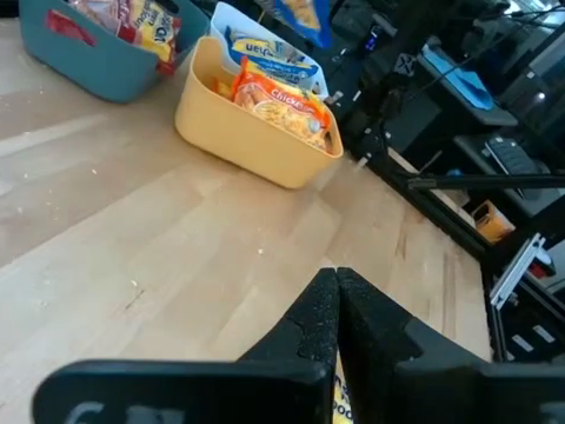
How long is the orange chicken noodle pack seen at (x=283, y=104) in actual size?
A: 64.4 cm B: 29.4 cm C: 13.4 cm D: 6.1 cm
C
Tell me which of the teal bin seen at (x=110, y=66) and the orange chicken noodle pack seen at (x=283, y=104) is more distant from the lens.
A: the orange chicken noodle pack B: the teal bin
A
What depth would a depth sensor at the camera report for the yellow bin seen at (x=221, y=128)?
A: 80.2 cm B: 148.5 cm C: 43.3 cm D: 23.4 cm
C
